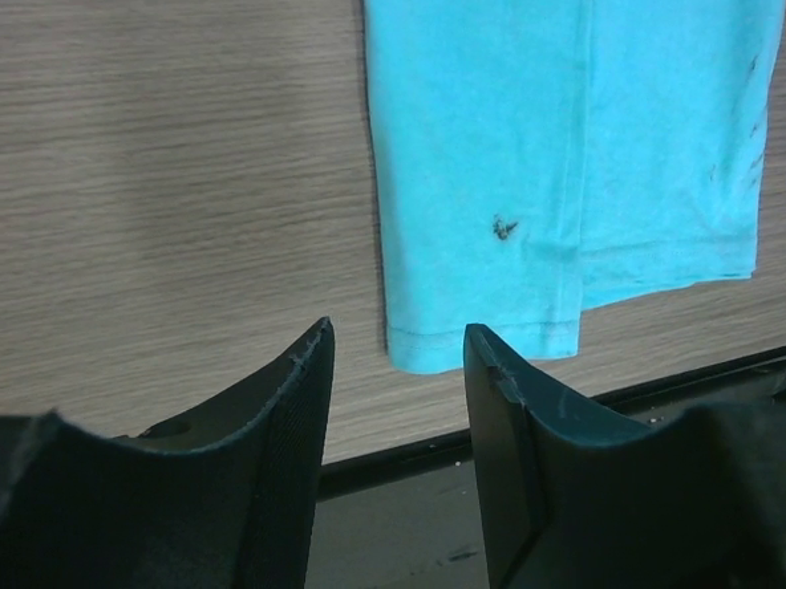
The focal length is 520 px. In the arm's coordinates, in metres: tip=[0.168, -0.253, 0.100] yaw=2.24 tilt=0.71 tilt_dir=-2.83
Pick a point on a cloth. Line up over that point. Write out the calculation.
Cloth: at (567, 104)
Going straight down, the gripper lands at: (347, 273)
Gap right in the image ~ 0.102 m
Gap up in the image ~ 0.074 m
Image right, in the arm's axes = (cos(yaw), sin(yaw)) = (cos(2.24), sin(2.24)) = (-0.620, 0.784)
Image up, in the arm's axes = (-sin(yaw), cos(yaw)) = (-0.784, -0.620)
Move = gap right * image right + gap up * image up = 0.102 * (-0.620, 0.784) + 0.074 * (-0.784, -0.620) = (-0.121, 0.034) m
Target = tip + move = (0.168, -0.253) + (-0.121, 0.034) = (0.047, -0.219) m
Distance to move = sqrt((-0.121)**2 + 0.034**2) = 0.126 m
Already lined up (within 0.02 m)? 0.126 >= 0.02, so no
